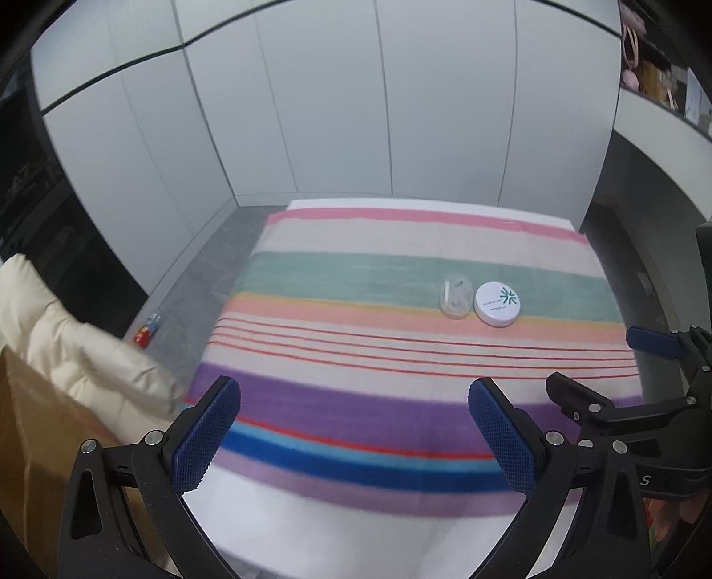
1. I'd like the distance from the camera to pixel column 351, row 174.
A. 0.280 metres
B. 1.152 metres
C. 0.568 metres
B.
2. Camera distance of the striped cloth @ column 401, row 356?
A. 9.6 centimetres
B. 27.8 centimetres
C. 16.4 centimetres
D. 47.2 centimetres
B.
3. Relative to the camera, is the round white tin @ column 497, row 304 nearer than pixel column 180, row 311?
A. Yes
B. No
A.
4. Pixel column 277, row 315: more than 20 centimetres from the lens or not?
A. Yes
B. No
A.
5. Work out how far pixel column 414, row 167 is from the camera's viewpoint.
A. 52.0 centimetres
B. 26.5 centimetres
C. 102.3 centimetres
C.
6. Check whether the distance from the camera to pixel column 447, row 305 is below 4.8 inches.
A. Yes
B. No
B.
